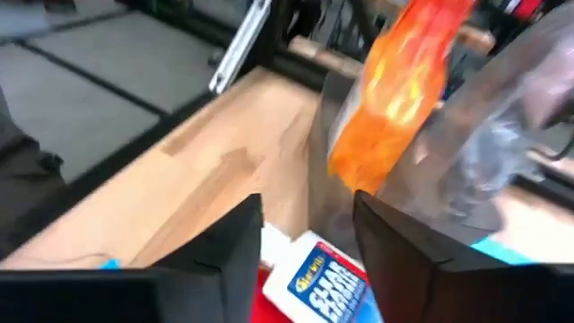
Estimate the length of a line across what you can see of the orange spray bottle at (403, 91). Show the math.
Physical size ≈ 6.1 cm
Opposite edges: (361, 74), (435, 104)
Size in the image = √((435 − 361)² + (104 − 74)²) = 80 px
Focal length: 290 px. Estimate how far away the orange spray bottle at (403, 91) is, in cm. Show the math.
Distance = focal length × physical size / size in the image = 290 × 6.1 / 80 = 22.1 cm
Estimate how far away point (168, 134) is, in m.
0.305
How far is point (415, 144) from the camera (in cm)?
24.3
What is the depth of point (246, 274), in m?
0.079
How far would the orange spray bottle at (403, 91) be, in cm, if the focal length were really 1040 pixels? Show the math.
Distance = focal length × physical size / size in the image = 1040 × 6.1 / 80 = 79.3 cm
